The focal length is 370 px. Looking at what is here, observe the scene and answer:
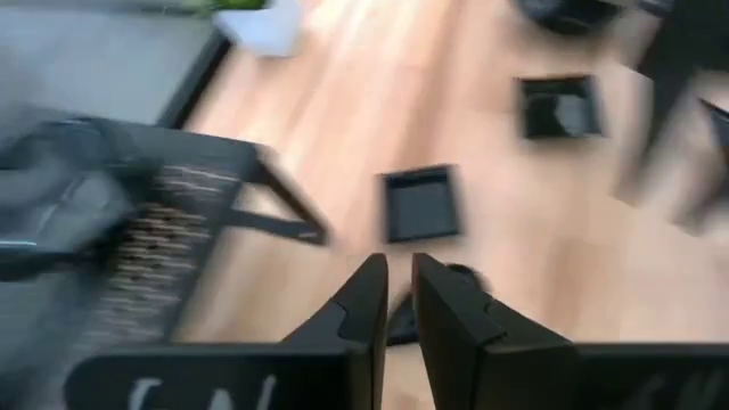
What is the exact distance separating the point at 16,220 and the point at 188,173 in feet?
0.277

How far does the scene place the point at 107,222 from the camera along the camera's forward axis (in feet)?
0.617

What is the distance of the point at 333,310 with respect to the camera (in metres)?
0.071

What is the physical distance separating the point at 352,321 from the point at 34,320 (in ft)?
0.629

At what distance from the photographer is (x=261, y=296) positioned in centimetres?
30.2

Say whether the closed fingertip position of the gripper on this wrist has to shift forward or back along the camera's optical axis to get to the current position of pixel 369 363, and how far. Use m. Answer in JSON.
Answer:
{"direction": "back", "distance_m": 0.051}

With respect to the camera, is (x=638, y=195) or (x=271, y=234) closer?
(x=638, y=195)

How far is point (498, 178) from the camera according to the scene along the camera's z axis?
0.298m

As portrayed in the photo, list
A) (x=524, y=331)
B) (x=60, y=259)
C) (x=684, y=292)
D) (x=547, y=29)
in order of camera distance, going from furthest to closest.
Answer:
(x=547, y=29)
(x=684, y=292)
(x=60, y=259)
(x=524, y=331)

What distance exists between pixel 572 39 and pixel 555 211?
0.579ft

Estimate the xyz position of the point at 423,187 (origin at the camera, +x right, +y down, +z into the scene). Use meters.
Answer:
(0.046, -0.017, 0.304)

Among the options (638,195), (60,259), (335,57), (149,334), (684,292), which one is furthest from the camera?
(335,57)

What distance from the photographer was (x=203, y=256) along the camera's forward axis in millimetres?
176

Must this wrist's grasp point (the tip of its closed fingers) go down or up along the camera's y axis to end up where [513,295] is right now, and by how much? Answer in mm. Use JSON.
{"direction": "down", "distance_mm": 42}

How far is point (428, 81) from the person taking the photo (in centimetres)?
35.5

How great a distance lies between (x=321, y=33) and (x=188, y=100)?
167 mm

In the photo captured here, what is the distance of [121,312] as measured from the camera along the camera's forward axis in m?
0.165

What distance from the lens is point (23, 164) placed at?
0.634ft

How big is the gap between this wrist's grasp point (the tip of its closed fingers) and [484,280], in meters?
0.178

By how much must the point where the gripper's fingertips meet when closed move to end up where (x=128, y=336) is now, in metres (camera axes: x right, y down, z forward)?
(-0.115, 0.037, 0.050)

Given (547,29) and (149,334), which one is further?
(547,29)

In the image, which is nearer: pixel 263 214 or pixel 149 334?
pixel 149 334

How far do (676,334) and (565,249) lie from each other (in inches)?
3.11

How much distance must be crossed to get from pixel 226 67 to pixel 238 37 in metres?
0.051

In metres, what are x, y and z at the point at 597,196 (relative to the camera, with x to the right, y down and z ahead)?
(0.172, -0.009, 0.274)

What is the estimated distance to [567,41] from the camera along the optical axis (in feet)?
1.108

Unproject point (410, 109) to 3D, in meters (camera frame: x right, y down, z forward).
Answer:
(0.040, -0.092, 0.346)
